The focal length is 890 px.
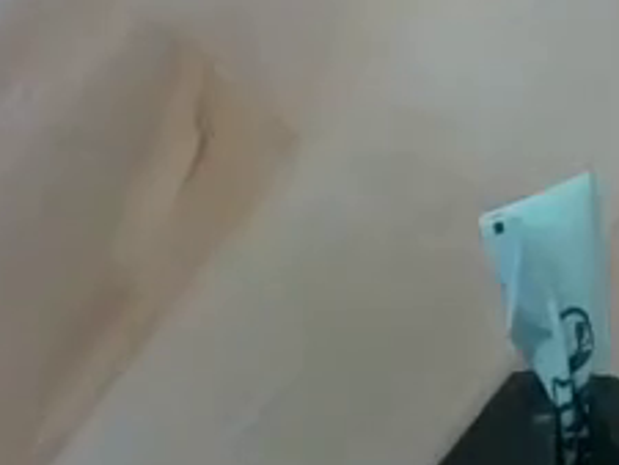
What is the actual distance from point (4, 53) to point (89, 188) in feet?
0.068

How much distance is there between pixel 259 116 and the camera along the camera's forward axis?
129 mm

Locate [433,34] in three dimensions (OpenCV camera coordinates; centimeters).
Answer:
(1.8, -2.8, 12.7)

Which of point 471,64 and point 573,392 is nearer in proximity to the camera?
point 573,392

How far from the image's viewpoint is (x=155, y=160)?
13.0 cm

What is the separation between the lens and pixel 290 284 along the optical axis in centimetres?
13.0

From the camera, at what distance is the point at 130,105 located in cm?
12.9

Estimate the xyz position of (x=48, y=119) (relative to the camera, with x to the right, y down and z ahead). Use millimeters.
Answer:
(-34, -15, 129)

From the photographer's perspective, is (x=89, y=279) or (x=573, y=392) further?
(x=89, y=279)

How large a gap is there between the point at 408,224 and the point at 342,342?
0.020m

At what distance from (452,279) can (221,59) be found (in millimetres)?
45

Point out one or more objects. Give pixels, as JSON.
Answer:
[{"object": "packet", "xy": [546, 265]}]

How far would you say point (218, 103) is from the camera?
5.07 inches

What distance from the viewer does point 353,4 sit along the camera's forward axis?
127 mm

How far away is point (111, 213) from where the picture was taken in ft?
0.427

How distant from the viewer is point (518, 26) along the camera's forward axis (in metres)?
0.127
